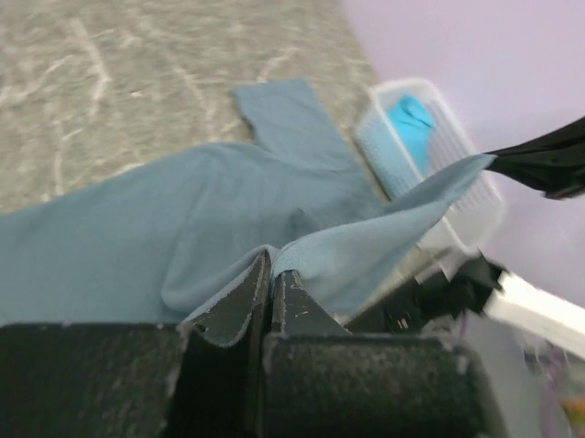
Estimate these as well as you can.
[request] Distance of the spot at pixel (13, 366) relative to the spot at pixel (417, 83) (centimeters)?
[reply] 83.5
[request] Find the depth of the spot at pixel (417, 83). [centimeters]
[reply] 75.2
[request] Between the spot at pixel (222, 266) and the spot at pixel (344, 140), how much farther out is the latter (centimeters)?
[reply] 23.7
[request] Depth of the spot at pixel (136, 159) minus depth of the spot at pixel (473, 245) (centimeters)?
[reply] -18.7
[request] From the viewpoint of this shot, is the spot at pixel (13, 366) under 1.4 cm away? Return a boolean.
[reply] False
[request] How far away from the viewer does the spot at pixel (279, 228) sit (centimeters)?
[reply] 53.9
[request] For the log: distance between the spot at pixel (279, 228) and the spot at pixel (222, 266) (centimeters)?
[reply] 11.3
